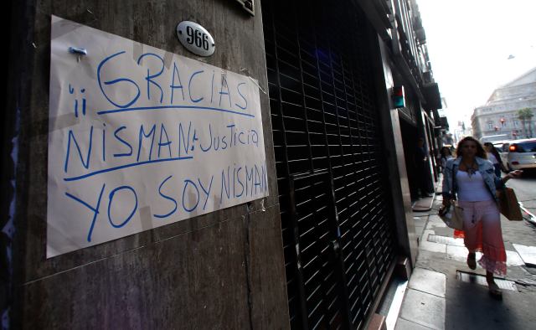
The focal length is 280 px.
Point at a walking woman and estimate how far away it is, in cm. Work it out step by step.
Location: (478, 207)
Edge pixels: (465, 138), (498, 297)
Apparent span = √((498 − 465)² + (297 − 138)²) = 162 px
Physical span ≈ 153.8 cm
Depth = focal length × physical span / apparent span = 280 × 153.8 / 162 = 265.8 cm
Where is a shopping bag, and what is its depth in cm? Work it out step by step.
Location: (509, 204)
Edge pixels: (502, 189), (516, 220)
Apparent span = √((516 − 502)² + (220 − 189)²) = 34 px
Physical span ≈ 30.9 cm
Depth = focal length × physical span / apparent span = 280 × 30.9 / 34 = 254.5 cm
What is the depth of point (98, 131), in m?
0.91
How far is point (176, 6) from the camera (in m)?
1.11
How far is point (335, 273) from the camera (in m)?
1.95
